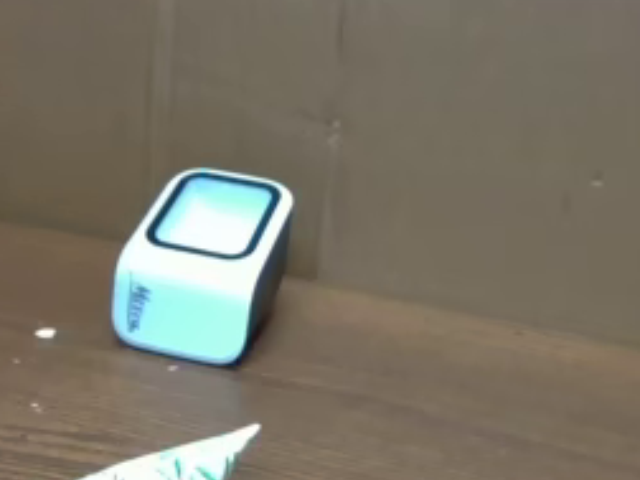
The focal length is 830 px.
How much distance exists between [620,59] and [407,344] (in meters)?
0.24

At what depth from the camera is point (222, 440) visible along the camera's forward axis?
37.0 centimetres

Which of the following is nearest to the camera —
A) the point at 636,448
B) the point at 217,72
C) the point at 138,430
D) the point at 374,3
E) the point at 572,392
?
the point at 138,430

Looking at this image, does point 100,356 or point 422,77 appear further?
point 422,77

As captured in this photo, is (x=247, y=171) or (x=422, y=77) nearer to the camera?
(x=422, y=77)

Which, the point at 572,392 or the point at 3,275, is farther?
the point at 3,275

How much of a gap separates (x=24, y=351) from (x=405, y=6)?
0.35 m

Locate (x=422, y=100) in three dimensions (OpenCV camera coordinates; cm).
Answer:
(7.5, -10.0, 60.8)

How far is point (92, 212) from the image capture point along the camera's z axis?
70.5 cm

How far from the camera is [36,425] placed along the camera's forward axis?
1.425 feet

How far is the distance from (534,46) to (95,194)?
0.37 m

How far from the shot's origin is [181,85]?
2.145ft

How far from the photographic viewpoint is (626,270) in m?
0.60

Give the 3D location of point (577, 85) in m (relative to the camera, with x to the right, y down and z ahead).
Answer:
(0.178, -0.106, 0.577)

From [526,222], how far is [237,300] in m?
0.24

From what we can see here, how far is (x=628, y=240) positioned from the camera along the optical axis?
59.5cm

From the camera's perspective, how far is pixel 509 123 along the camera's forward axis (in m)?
0.60

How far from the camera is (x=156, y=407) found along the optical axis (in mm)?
466

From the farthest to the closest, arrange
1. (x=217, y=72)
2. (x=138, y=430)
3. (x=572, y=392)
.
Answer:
(x=217, y=72) > (x=572, y=392) > (x=138, y=430)

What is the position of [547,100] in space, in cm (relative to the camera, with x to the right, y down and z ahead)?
(15.9, -9.7, 58.5)

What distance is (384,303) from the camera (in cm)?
63.8

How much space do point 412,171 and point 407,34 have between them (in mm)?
98

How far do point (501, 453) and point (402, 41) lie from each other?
301 millimetres
